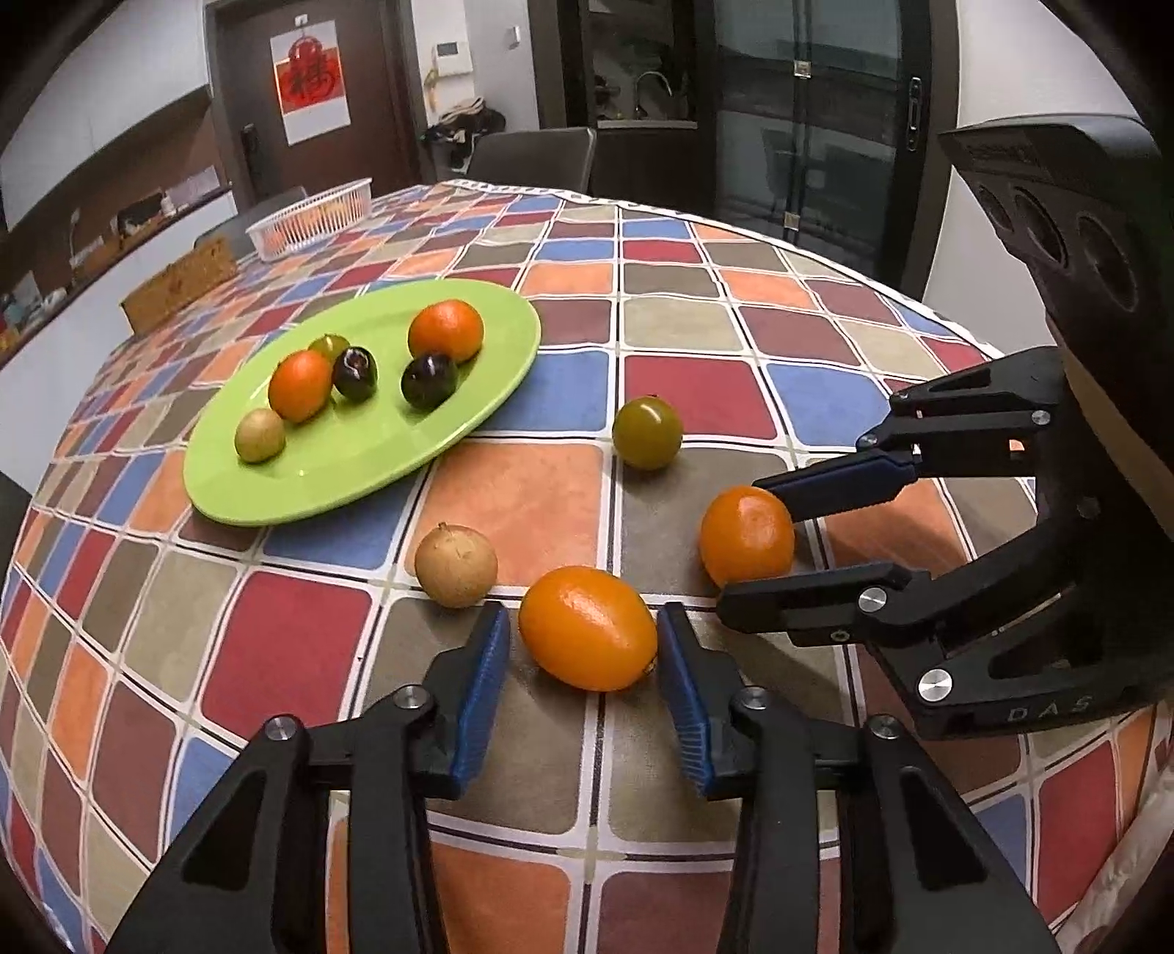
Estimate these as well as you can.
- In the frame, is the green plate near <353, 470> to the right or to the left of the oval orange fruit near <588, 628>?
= left
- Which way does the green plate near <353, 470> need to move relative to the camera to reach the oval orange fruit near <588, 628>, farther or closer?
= closer
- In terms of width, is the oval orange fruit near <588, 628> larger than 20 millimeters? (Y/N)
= Y
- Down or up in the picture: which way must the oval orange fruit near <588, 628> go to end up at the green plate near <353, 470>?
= up
